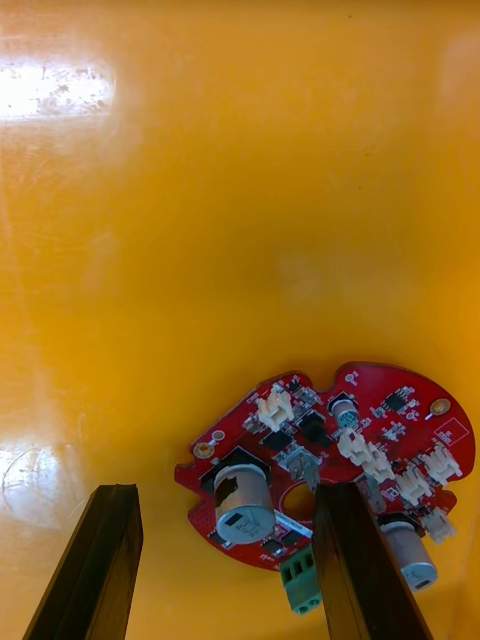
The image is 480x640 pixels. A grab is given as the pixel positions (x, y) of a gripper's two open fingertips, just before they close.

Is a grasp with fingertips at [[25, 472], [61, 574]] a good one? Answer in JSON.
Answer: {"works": false, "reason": "misses"}

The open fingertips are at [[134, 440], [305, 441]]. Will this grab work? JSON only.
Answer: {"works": false, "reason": "slips"}

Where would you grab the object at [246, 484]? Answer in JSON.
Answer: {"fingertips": [[176, 502], [305, 478]]}

